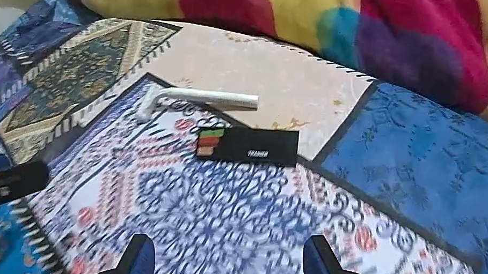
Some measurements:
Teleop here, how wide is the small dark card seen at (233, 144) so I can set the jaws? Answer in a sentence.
From the image, the width of the small dark card seen at (233, 144) is estimated at 0.026 m.
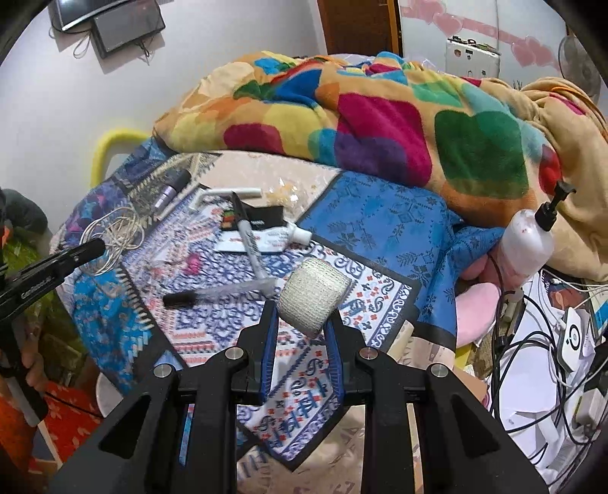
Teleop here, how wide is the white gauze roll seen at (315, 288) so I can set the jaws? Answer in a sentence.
From the image, the width of the white gauze roll seen at (315, 288) is estimated at 0.025 m.
